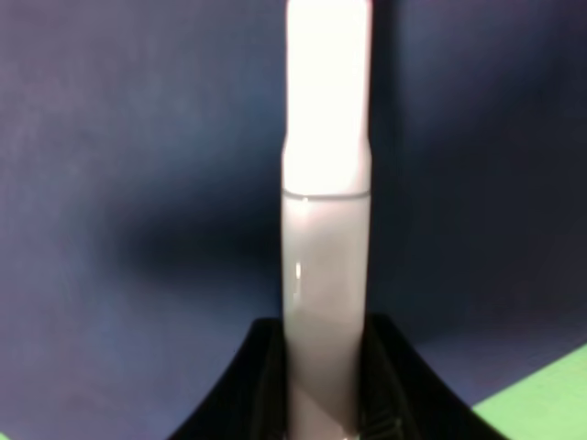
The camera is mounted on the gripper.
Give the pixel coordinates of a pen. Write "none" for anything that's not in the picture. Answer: (326, 182)
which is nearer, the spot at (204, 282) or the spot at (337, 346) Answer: spot at (337, 346)
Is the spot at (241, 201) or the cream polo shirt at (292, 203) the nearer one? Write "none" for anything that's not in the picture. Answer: none
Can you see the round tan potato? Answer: no
